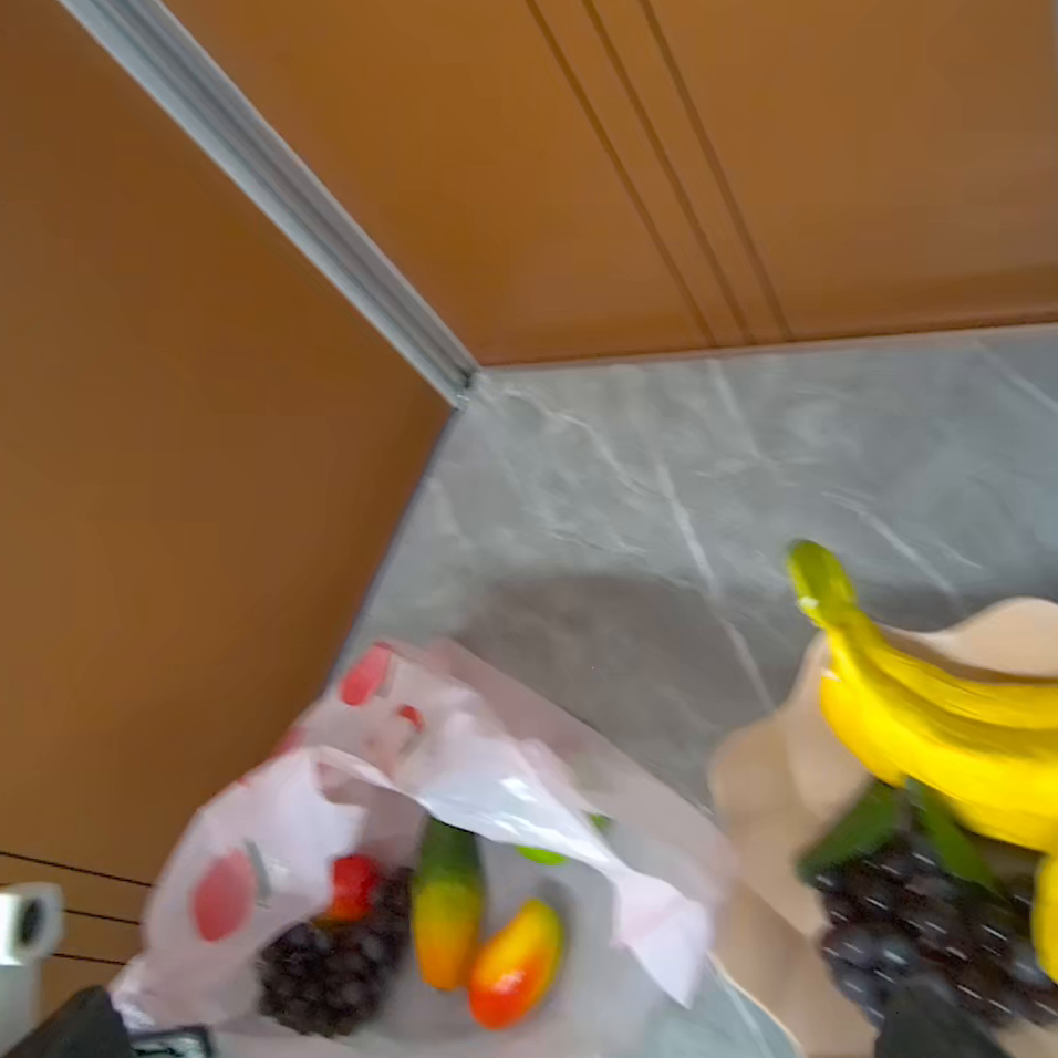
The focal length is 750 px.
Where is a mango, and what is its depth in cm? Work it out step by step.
Location: (518, 963)
Edge pixels: (471, 1014), (562, 923)
Size in pixels = √((562 − 471)² + (1014 − 923)²) = 129 px
Physical size ≈ 8.1 cm
Distance from the camera = focal length × physical size ÷ size in pixels = 750 × 8.1 ÷ 129 = 47.1 cm
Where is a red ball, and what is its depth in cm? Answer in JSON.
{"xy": [351, 885], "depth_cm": 58.8}
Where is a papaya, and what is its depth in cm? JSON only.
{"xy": [448, 896], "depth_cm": 54.9}
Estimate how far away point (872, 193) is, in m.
0.501
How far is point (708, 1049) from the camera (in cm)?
44.0
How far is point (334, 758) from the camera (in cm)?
50.2
